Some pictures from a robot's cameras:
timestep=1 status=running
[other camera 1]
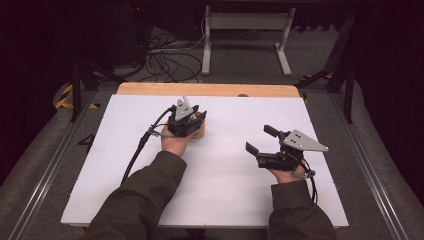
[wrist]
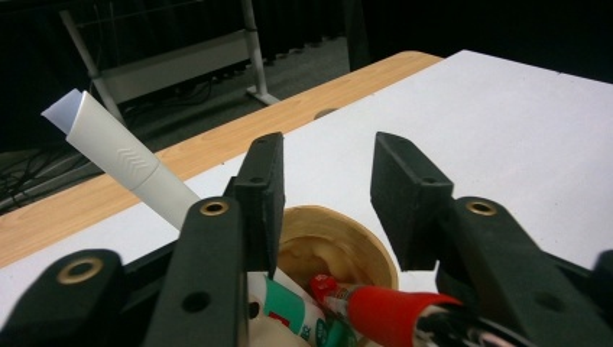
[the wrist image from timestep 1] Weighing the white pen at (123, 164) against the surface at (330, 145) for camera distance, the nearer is the white pen at (123, 164).
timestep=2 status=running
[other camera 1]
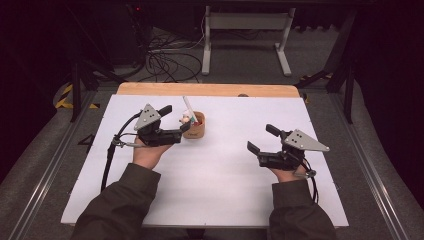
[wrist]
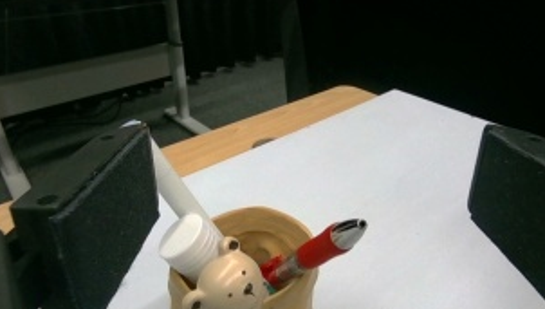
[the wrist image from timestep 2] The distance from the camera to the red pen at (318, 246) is 15 cm.
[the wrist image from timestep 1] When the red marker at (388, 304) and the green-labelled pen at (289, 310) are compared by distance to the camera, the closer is the red marker.
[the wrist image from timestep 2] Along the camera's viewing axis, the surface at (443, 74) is 101 cm out.
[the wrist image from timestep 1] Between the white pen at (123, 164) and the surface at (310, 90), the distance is 38 cm.
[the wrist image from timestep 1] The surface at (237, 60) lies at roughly 171 cm from the camera.
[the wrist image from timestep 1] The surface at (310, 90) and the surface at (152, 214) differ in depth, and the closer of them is the surface at (152, 214).
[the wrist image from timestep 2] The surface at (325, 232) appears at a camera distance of 15 cm.
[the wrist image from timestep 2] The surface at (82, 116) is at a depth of 209 cm.
